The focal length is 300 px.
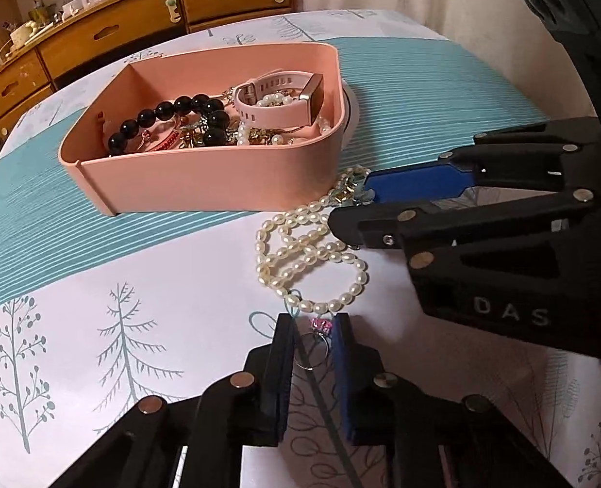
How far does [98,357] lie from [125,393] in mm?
26

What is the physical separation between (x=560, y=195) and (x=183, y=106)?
226 millimetres

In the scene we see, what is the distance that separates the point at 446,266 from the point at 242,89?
0.179 metres

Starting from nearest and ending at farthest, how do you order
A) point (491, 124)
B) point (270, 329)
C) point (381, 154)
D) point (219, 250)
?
point (270, 329) < point (219, 250) < point (381, 154) < point (491, 124)

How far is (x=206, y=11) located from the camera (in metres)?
0.674

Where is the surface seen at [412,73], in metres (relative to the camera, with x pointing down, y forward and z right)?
(-0.175, 0.253, 0.113)

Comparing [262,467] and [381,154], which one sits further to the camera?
[381,154]

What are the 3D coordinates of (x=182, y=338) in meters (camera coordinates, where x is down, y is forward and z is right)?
(0.044, 0.129, -0.056)

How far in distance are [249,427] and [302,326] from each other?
68 millimetres

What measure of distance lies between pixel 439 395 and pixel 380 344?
37mm

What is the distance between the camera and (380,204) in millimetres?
120

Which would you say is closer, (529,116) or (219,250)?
(219,250)

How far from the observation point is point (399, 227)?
95mm

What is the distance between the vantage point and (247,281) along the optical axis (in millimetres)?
143

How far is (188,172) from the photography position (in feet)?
0.452

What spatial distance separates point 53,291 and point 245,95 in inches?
7.32

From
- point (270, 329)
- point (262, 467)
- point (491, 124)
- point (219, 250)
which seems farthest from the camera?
point (491, 124)

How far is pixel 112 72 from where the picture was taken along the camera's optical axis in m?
0.299

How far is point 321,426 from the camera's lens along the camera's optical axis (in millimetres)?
108

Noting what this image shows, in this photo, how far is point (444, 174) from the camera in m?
0.123

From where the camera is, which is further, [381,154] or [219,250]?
[381,154]

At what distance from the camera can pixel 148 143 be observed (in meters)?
0.199

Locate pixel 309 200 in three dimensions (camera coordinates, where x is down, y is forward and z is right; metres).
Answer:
(-0.024, 0.159, 0.005)
